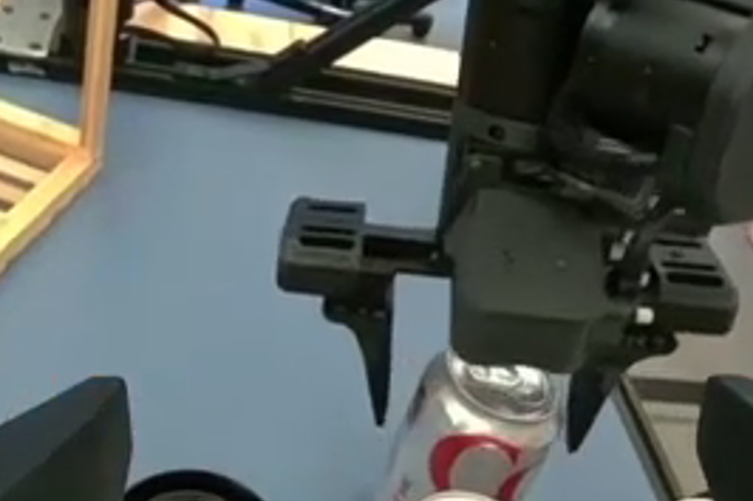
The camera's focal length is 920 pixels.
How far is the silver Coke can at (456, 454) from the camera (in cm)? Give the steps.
True size ≈ 6.2 cm
Edges: (398, 433), (531, 482)
Size in pixels = √((531 − 398)² + (482 − 433)²) = 142 px
Distance = focal length × true size / size in pixels = 920 × 6.2 / 142 = 40.2 cm
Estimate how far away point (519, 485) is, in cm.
40.4
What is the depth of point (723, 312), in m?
0.35
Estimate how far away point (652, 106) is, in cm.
27.5
